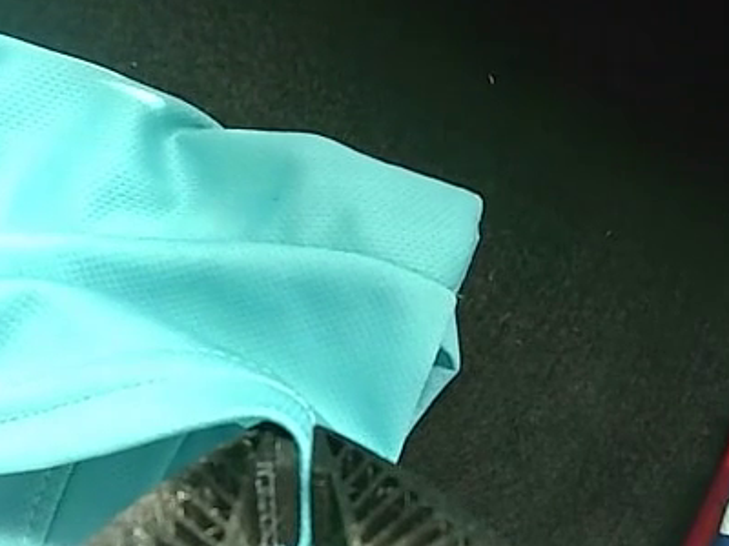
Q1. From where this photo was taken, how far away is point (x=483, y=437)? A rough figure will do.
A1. approximately 206mm

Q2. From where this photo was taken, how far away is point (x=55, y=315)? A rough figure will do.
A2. approximately 151mm

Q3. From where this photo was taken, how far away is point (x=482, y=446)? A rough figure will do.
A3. approximately 206mm

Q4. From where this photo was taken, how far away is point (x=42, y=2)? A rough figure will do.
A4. approximately 198mm

